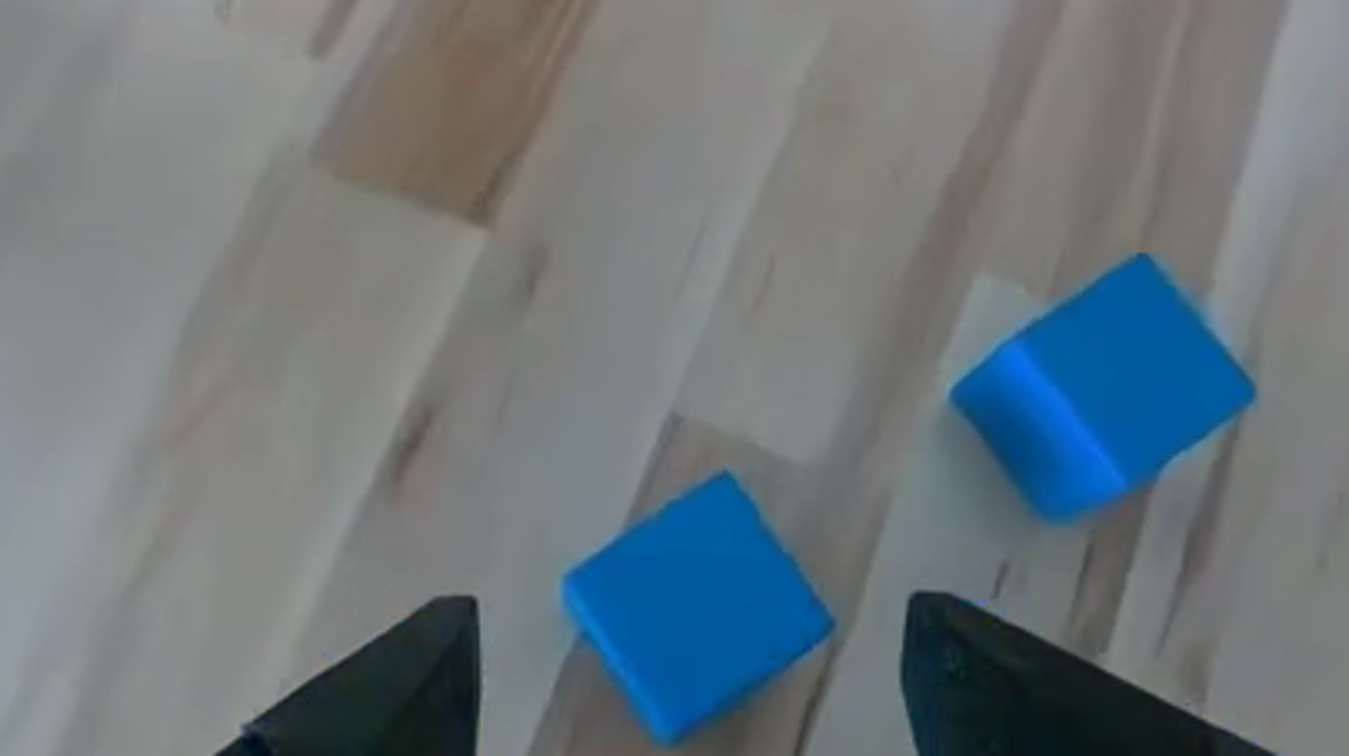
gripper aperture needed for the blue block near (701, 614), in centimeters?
3
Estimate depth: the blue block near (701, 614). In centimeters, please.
16
